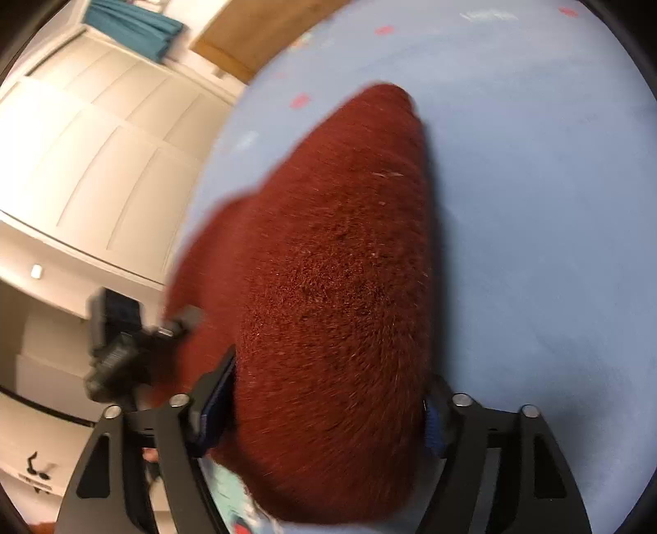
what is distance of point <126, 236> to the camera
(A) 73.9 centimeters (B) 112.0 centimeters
(A) 73.9 centimeters
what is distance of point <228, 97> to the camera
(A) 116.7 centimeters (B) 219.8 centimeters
(A) 116.7 centimeters
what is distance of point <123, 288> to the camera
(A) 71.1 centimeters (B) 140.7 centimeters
(A) 71.1 centimeters
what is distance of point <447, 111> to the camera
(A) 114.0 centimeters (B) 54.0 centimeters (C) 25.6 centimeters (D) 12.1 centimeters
(D) 12.1 centimeters
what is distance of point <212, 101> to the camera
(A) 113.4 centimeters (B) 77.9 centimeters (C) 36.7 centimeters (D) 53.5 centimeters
(A) 113.4 centimeters
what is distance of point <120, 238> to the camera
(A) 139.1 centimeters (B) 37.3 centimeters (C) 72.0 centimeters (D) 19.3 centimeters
(C) 72.0 centimeters
